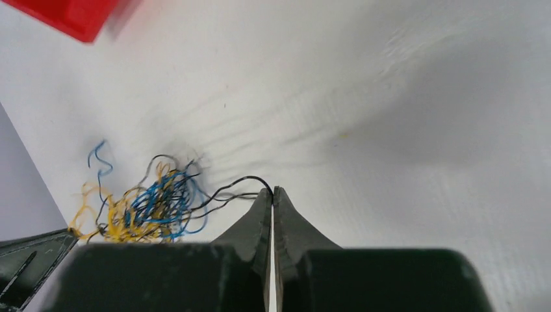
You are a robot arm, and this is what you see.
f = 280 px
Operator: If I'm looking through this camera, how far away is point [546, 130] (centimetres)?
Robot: approximately 13.0 centimetres
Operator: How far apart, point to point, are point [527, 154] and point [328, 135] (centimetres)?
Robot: approximately 10.6 centimetres
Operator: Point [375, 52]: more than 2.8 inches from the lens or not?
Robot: yes
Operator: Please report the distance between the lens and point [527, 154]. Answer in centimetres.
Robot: approximately 13.6 centimetres
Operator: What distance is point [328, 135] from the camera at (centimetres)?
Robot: approximately 19.4 centimetres
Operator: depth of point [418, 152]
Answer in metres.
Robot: approximately 0.164 metres
